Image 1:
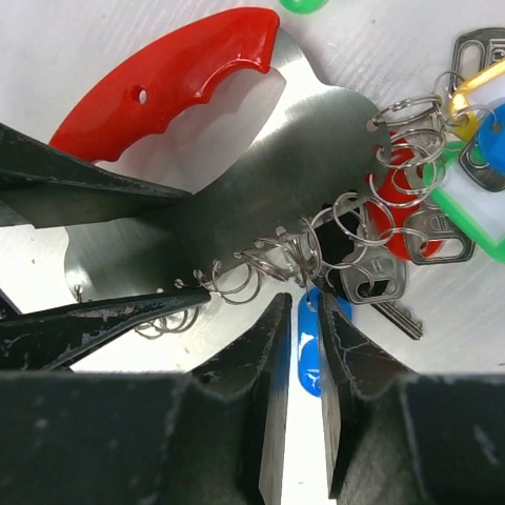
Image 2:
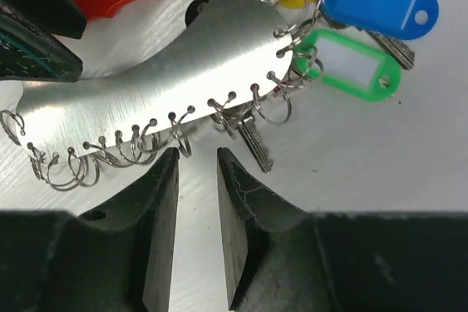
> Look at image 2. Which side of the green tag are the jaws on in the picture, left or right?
left
